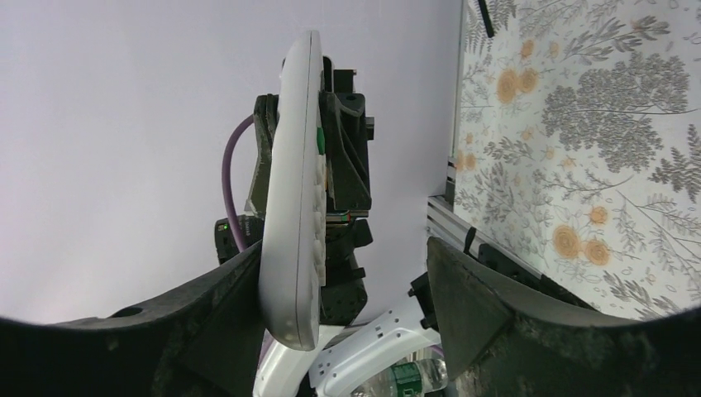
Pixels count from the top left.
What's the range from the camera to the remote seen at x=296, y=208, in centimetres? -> 11.9 cm
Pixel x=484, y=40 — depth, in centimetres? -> 52.6 cm
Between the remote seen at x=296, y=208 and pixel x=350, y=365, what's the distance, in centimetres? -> 41.0 cm
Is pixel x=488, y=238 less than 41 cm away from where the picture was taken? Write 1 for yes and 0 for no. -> 0
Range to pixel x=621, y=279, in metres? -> 0.348 m
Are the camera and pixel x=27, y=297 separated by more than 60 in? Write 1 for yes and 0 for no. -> 0
